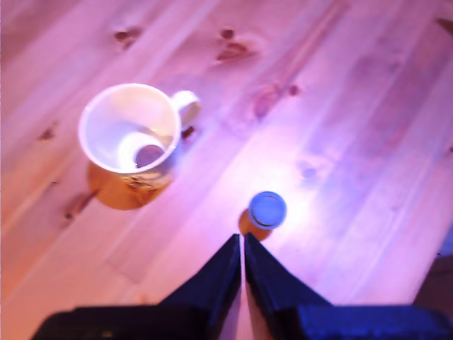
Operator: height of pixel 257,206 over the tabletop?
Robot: Measured up from the tabletop, pixel 257,206 is at 4.1 centimeters.
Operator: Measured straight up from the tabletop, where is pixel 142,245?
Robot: Relative to the tabletop, the height of pixel 142,245 is 0.0 centimeters.
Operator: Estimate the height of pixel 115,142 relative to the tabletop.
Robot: Pixel 115,142 is 1.8 centimeters above the tabletop.
